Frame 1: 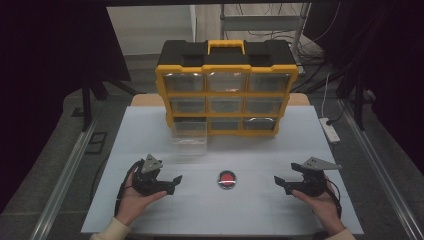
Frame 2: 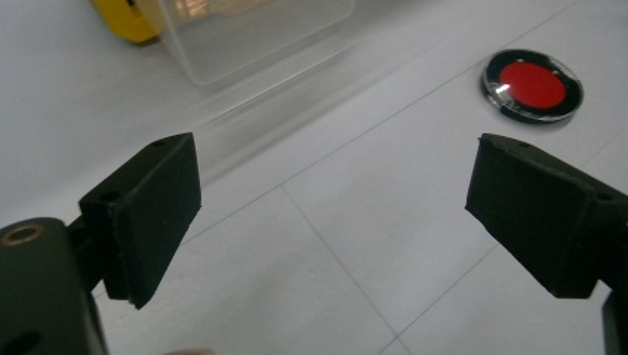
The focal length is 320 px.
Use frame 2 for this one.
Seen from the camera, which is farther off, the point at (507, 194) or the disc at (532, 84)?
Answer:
The disc at (532, 84).
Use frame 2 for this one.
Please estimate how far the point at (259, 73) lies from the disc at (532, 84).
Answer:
Approx. 7.1 in.
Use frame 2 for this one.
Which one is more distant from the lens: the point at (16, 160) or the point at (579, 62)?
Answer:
The point at (579, 62).
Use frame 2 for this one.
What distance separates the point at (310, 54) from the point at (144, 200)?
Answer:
Approx. 7.3 in.
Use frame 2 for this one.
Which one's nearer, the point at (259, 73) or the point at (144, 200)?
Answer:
The point at (144, 200).
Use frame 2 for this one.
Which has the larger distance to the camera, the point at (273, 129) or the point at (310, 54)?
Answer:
The point at (310, 54).
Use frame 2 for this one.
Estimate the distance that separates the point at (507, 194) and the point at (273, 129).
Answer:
Approx. 5.4 in.
